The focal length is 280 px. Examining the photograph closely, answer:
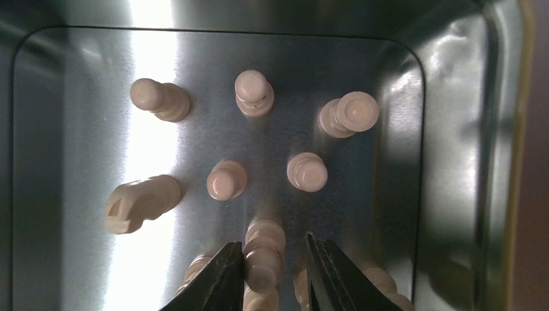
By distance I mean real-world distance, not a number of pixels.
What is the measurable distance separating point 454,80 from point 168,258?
0.456 feet

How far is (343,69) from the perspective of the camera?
12.0cm

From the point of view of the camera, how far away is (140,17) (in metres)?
0.116

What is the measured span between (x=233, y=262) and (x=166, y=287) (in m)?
0.067

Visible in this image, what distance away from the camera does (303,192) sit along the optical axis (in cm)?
12.3

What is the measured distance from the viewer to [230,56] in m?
0.121

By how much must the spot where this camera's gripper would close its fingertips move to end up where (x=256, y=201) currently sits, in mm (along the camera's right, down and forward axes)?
(-10, -15, 28)

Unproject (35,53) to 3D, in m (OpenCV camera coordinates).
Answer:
(-0.104, -0.045, 0.118)

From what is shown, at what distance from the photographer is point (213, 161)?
12.3 centimetres

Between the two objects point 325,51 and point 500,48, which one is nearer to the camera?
point 500,48

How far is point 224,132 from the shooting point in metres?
0.122

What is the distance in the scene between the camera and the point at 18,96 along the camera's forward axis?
120mm

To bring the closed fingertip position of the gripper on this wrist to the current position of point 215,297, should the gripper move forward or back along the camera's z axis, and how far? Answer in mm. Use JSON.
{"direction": "back", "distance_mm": 34}

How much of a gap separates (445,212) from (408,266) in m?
0.029

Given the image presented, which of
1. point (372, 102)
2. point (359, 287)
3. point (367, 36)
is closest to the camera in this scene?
point (359, 287)

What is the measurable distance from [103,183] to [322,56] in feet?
0.367

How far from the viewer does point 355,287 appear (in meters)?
0.061

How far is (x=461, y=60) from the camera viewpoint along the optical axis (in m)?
0.096

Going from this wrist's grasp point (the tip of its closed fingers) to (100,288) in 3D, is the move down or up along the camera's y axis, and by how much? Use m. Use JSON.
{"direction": "down", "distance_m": 0.026}

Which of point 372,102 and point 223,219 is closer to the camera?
point 372,102

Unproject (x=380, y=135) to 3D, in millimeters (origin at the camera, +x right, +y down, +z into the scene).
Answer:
(46, -10, 122)

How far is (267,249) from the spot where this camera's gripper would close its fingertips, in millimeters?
6

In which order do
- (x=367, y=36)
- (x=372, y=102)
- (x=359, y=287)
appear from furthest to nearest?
(x=367, y=36) > (x=372, y=102) > (x=359, y=287)

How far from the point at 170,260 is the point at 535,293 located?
14.7cm

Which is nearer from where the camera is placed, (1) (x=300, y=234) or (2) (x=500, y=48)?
(2) (x=500, y=48)

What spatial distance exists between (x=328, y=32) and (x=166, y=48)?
0.070 meters

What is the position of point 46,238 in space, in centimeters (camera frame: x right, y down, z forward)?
(-10.3, 3.6, 12.4)
